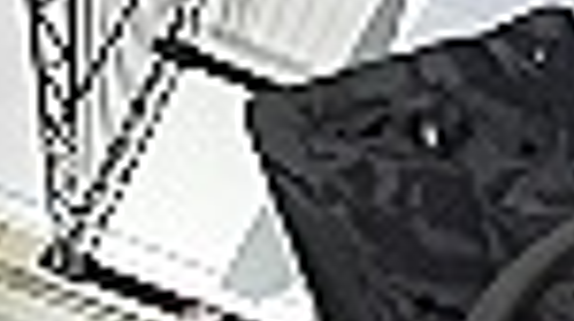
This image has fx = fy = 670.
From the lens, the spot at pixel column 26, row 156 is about 148 cm away.
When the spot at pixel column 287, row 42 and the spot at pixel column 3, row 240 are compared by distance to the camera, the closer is the spot at pixel column 287, row 42.
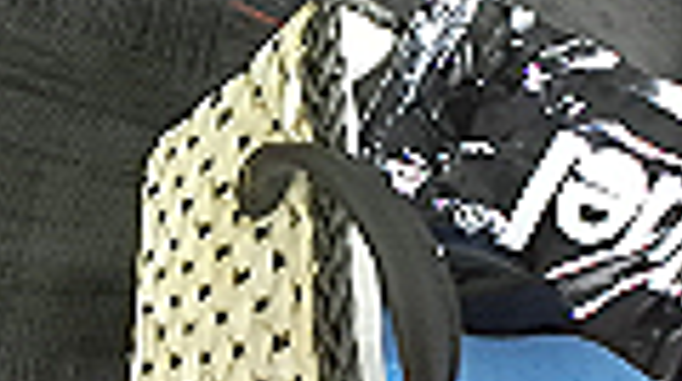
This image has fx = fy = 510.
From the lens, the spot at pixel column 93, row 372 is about 51 cm away.
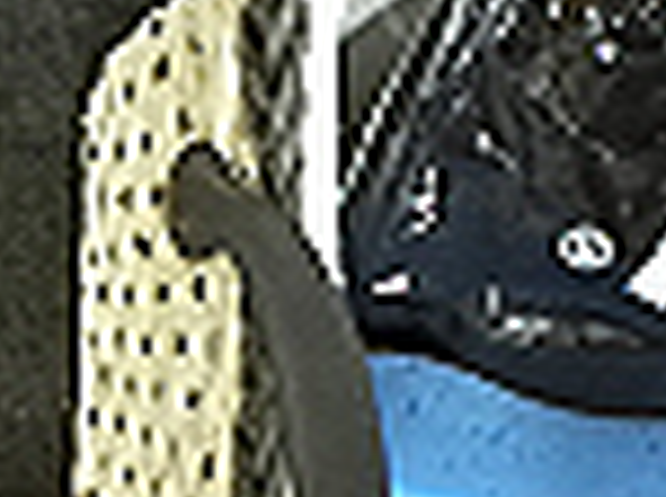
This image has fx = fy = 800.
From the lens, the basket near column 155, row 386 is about 23 cm away.
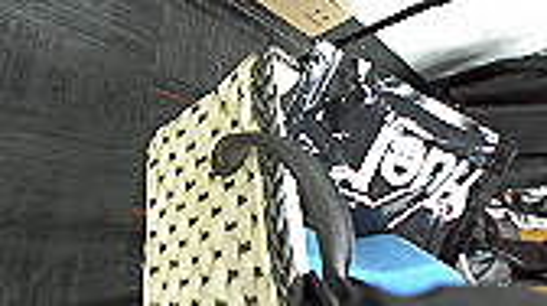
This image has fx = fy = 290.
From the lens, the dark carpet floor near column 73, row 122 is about 65 cm away.
